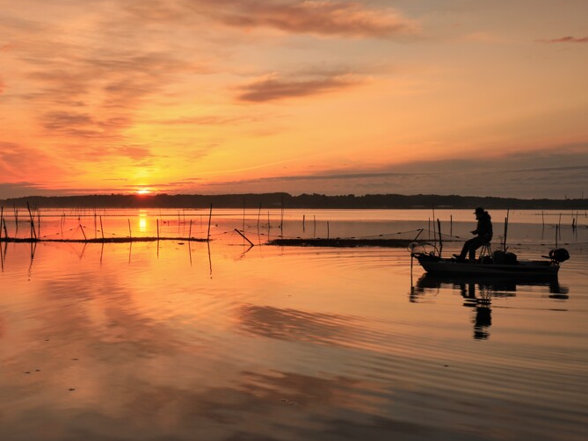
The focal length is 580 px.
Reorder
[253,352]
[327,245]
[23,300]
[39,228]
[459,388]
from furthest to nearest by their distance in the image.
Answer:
[39,228]
[327,245]
[23,300]
[253,352]
[459,388]

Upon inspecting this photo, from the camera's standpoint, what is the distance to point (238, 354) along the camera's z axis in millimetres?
12379

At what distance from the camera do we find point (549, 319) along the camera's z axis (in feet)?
55.6

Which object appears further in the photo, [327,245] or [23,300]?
[327,245]

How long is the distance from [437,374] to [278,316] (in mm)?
6856

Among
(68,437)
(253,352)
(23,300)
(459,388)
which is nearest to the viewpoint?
(68,437)

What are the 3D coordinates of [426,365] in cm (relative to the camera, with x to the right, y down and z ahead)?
(251, 279, 1140)

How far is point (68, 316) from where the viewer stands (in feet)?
54.4

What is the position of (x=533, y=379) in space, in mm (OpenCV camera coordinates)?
(4187, 2796, 10644)

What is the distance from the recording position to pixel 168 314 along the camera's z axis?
56.5ft

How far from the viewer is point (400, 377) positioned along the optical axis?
10.6m

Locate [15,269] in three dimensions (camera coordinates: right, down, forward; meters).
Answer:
(-14.66, 2.59, 29.35)

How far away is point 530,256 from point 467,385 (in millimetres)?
33153

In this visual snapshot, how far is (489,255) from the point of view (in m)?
28.6

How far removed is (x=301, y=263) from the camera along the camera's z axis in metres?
32.6

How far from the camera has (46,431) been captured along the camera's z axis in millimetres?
7803

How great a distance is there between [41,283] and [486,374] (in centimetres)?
1921

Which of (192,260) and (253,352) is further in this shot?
(192,260)

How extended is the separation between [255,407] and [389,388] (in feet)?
7.83

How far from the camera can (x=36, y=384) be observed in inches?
392

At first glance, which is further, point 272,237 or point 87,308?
point 272,237

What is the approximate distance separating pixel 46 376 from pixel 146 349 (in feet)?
8.65

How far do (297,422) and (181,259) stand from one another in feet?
95.2
